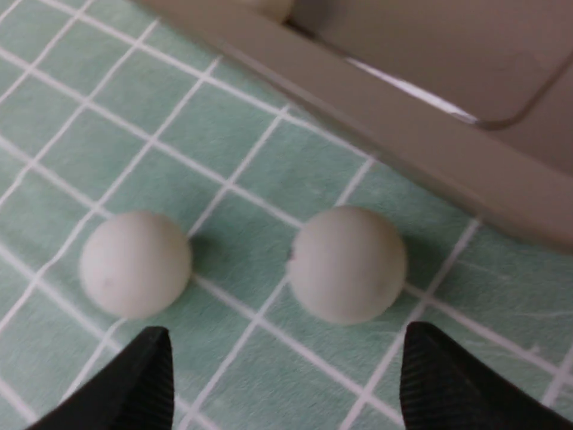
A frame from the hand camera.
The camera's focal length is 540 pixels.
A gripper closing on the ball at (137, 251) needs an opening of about 4.1 cm.
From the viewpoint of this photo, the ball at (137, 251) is 19.8 cm away.
